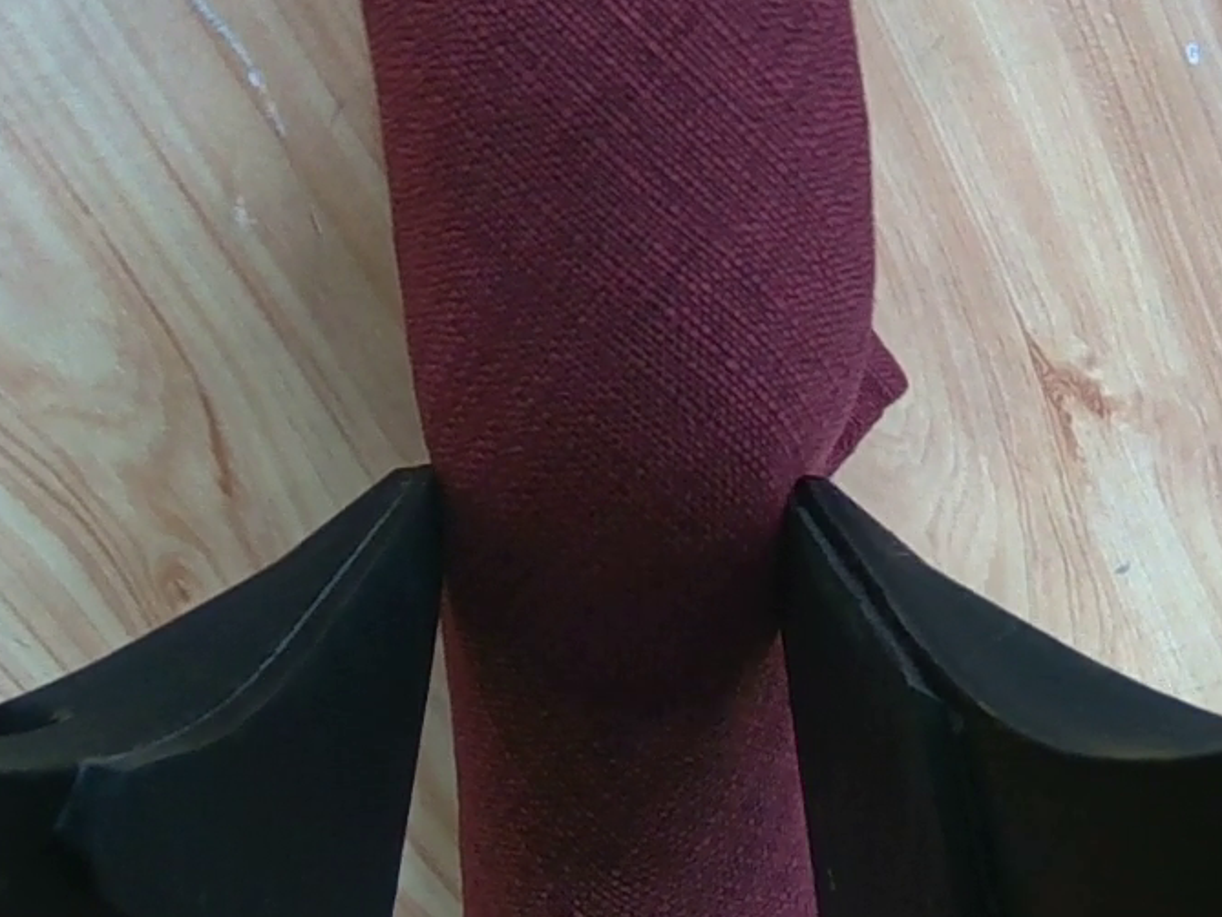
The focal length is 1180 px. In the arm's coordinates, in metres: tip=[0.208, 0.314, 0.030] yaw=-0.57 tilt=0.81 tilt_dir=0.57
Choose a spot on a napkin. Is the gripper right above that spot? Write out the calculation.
Napkin: pixel (636, 126)
Where the gripper would land: (603, 503)
Gap right in the picture ≈ -0.004 m
Gap up in the picture ≈ 0.046 m
Picture right, in the arm's axes = (cos(yaw), sin(yaw)) = (cos(-0.57), sin(-0.57)) = (0.842, -0.540)
Picture up, in the arm's axes = (-sin(yaw), cos(yaw)) = (0.540, 0.842)
Move = gap right × picture right + gap up × picture up = -0.004 × (0.842, -0.540) + 0.046 × (0.540, 0.842) = (0.021, 0.041) m
Target = tip + move = (0.208, 0.314) + (0.021, 0.041) = (0.229, 0.355) m
Length of the move = √(0.021² + 0.041²) = 0.046 m
Lined up (within 0.02 m)? 0.046 ≥ 0.02, so no
